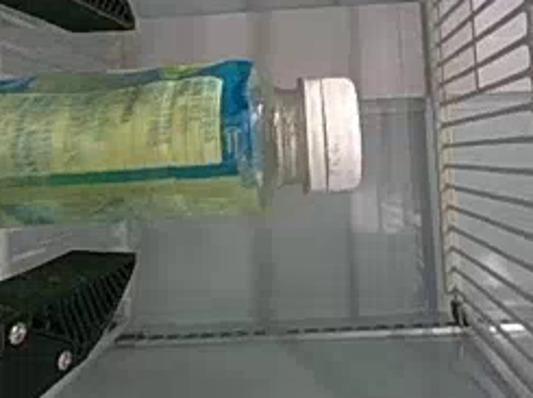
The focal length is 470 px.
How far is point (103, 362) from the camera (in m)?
0.351
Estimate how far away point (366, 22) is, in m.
0.412
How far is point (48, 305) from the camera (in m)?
0.123
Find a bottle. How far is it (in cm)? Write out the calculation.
Location: (179, 140)
Edge pixels: (125, 74), (134, 215)
Size in the image = √((134 − 125)² + (215 − 74)²) = 141 px
True size ≈ 4.7 cm
Depth = focal length × true size / size in the image = 470 × 4.7 / 141 = 15.7 cm
